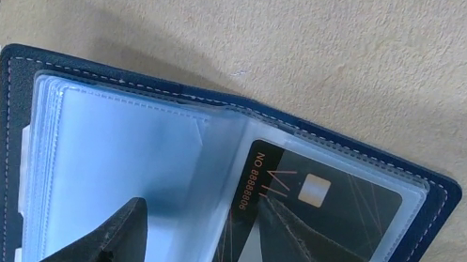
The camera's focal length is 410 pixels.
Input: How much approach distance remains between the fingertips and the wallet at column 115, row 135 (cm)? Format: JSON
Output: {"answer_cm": 1.4}
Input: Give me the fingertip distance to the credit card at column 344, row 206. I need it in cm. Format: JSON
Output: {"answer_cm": 5.0}
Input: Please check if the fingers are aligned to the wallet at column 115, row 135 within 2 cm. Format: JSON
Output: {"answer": false}
